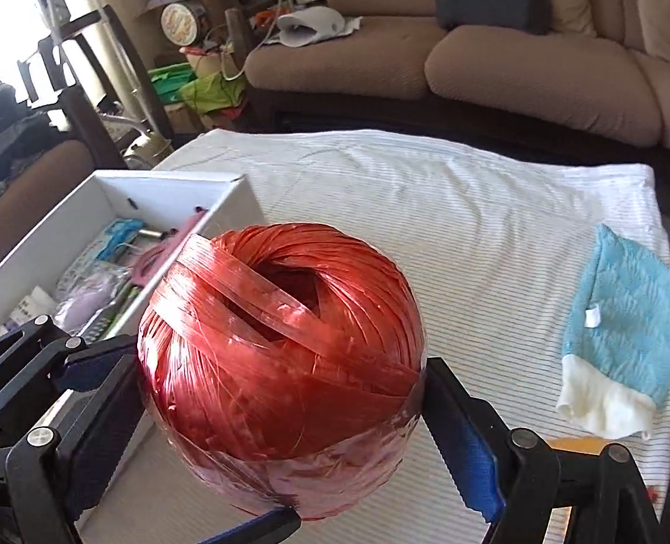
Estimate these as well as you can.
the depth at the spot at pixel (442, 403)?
Roughly 10.3 cm.

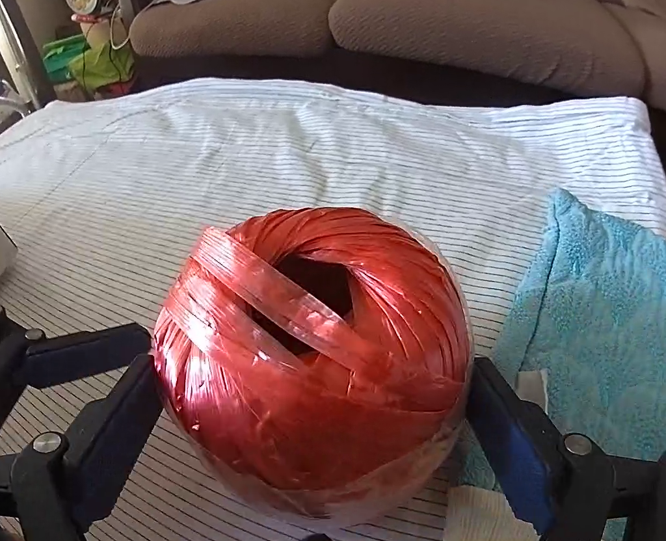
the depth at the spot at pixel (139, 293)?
Roughly 22.2 cm.

